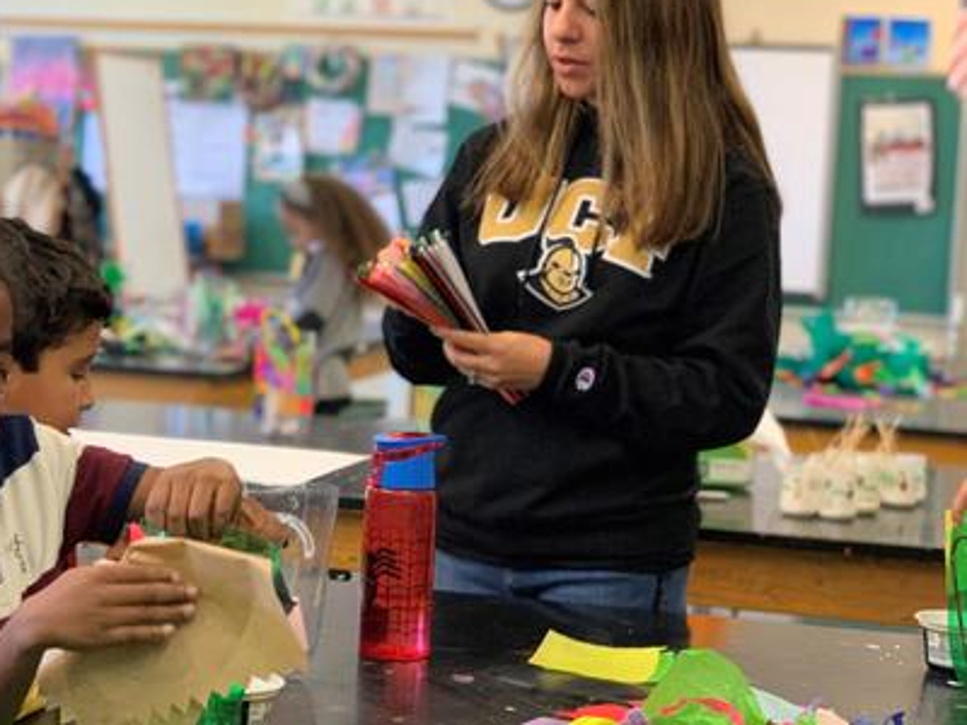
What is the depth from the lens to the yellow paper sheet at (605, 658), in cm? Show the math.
Edges: (535, 649), (658, 668)
Real size across the line of sight ≈ 11.3 cm
Apparent size = sqrt((658 - 535)^2 + (668 - 649)^2) = 124 px
Focal length ≈ 1820 px
Distance from the camera = focal length * real size / apparent size = 1820 * 11.3 / 124 = 165.9 cm
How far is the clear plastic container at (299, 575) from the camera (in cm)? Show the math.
Edges: (249, 484), (314, 652)
Real size across the line of sight ≈ 15.4 cm
Apparent size = sqrt((314 - 249)^2 + (652 - 484)^2) = 180 px
Distance from the camera = focal length * real size / apparent size = 1820 * 15.4 / 180 = 155.7 cm
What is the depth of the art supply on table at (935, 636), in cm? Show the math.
Edges: (931, 608), (937, 670)
Real size across the line of sight ≈ 5.9 cm
Apparent size = sqrt((937 - 931)^2 + (670 - 608)^2) = 62 px
Distance from the camera = focal length * real size / apparent size = 1820 * 5.9 / 62 = 173.2 cm
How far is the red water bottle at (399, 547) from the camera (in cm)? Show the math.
Edges: (404, 432), (394, 661)
Real size across the line of sight ≈ 20.7 cm
Apparent size = sqrt((404 - 394)^2 + (661 - 432)^2) = 229 px
Distance from the camera = focal length * real size / apparent size = 1820 * 20.7 / 229 = 164.5 cm
